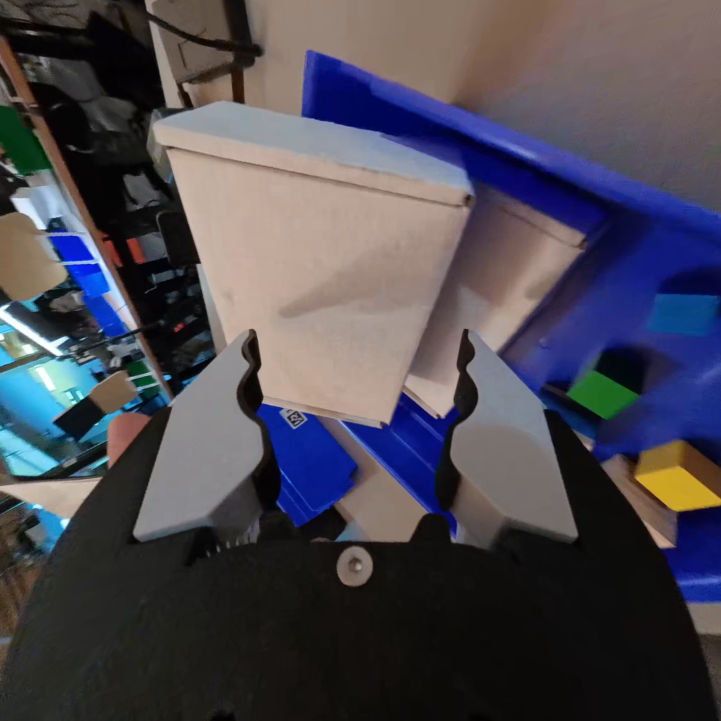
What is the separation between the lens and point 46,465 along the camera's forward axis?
496.4cm

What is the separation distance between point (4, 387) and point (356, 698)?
24.784 feet

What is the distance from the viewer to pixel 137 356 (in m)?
2.056

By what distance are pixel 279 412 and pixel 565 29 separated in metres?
0.497

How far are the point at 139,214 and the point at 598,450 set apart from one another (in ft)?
6.810

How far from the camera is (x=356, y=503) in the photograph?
597 millimetres

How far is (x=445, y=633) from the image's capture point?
4.3 centimetres

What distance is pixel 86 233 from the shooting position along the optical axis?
1.322 meters

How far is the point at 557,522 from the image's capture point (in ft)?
0.198

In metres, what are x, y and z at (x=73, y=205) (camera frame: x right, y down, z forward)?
(-1.154, -0.622, 1.218)

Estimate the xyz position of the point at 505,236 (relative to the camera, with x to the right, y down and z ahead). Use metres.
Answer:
(0.066, -0.057, 0.139)

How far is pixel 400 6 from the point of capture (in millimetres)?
176

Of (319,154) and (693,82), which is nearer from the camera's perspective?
(319,154)

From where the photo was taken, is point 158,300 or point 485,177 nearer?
point 485,177

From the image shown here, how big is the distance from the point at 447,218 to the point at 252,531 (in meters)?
0.113

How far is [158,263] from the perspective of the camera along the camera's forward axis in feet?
6.564

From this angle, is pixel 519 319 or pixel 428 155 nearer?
pixel 428 155

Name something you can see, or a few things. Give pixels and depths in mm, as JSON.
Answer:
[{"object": "white mailer box", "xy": [320, 265], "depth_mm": 128}, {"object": "blue bin", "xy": [527, 156], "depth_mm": 88}]
